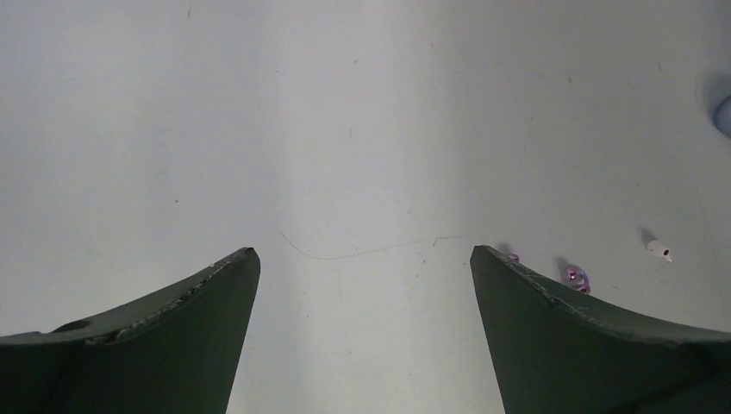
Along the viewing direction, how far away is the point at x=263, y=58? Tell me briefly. The camera is 32.9 cm from the point at x=263, y=58.
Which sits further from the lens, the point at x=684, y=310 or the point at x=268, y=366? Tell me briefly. The more distant is the point at x=684, y=310.
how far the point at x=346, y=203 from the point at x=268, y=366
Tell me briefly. That's roughly 15.7 cm.
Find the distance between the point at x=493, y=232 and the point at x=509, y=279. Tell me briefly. ~25.7 cm
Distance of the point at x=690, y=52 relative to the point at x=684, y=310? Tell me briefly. The distance is about 27.0 cm.
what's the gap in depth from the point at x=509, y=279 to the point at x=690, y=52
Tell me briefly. 28.1 cm farther.
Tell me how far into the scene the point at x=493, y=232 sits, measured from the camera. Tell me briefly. The camera is 35.3 cm from the point at x=493, y=232.
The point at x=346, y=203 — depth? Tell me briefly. 33.5 cm from the camera.
